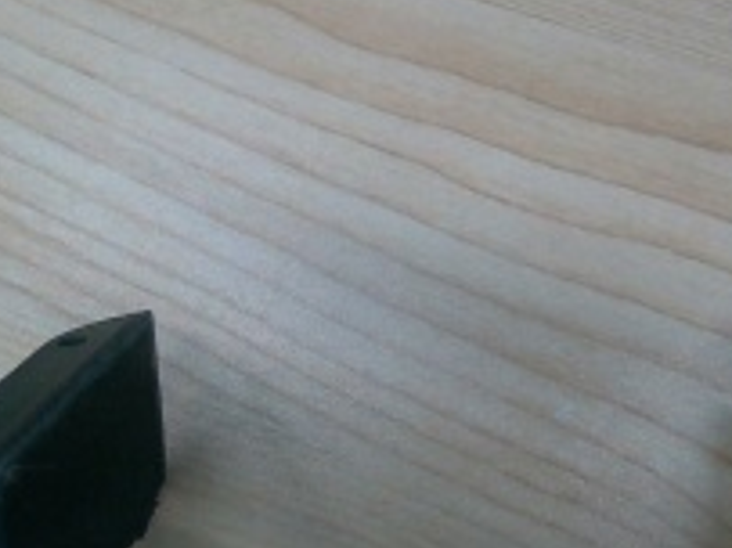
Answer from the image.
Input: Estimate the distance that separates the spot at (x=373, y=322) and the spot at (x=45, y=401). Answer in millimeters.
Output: 51 mm
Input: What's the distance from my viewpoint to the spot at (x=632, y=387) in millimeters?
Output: 105 mm, roughly.
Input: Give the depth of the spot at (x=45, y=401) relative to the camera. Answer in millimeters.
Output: Roughly 70 mm.
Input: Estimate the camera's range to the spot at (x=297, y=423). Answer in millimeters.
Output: I'd say 105 mm.
